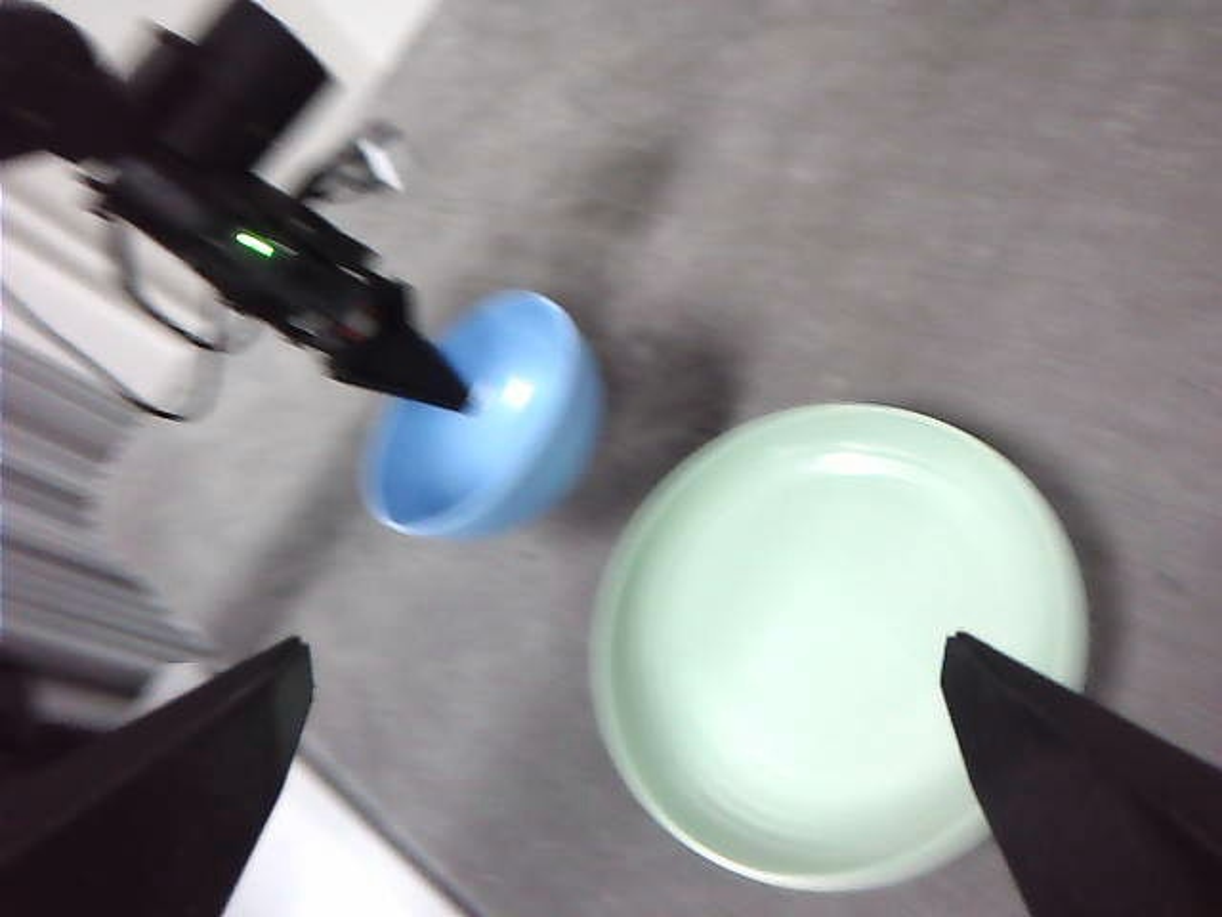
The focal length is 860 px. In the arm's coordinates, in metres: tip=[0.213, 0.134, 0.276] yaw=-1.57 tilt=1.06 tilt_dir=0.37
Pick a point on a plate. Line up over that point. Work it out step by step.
Plate: pixel (841, 633)
Going straight down, the gripper lands at: (1007, 881)
Error right in the image ≈ -0.044 m
Error up in the image ≈ 0.096 m
Image right, in the arm's axes = (cos(yaw), sin(yaw)) = (cos(-1.57), sin(-1.57)) = (0.001, -1.000)
Image up, in the arm's axes = (-sin(yaw), cos(yaw)) = (1.000, 0.001)
Move = error right × image right + error up × image up = -0.044 × (0.001, -1.000) + 0.096 × (1.000, 0.001) = (0.096, 0.044) m
Target = tip + move = (0.213, 0.134) + (0.096, 0.044) = (0.309, 0.178) m
Distance to move = √(0.096² + 0.044²) = 0.106 m
Lined up already (within 0.02 m)? 0.106 ≥ 0.02, so no
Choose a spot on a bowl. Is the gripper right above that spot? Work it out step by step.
Bowl: pixel (480, 430)
Going straight down, the gripper lands at: (1007, 881)
Error right in the image ≈ -0.221 m
Error up in the image ≈ 0.236 m
Image right, in the arm's axes = (cos(yaw), sin(yaw)) = (cos(-1.57), sin(-1.57)) = (0.001, -1.000)
Image up, in the arm's axes = (-sin(yaw), cos(yaw)) = (1.000, 0.001)
Move = error right × image right + error up × image up = -0.221 × (0.001, -1.000) + 0.236 × (1.000, 0.001) = (0.236, 0.221) m
Target = tip + move = (0.213, 0.134) + (0.236, 0.221) = (0.449, 0.355) m
Distance to move = √(0.236² + 0.221²) = 0.323 m
Lined up (within 0.02 m)? 0.323 ≥ 0.02, so no
